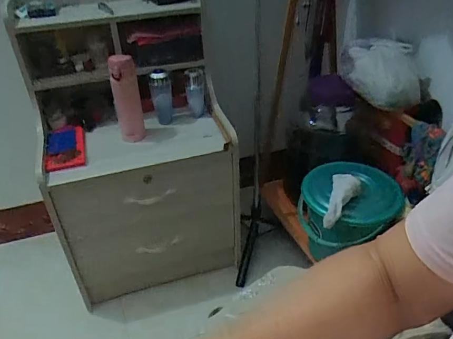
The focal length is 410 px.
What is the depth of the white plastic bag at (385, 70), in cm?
107.7
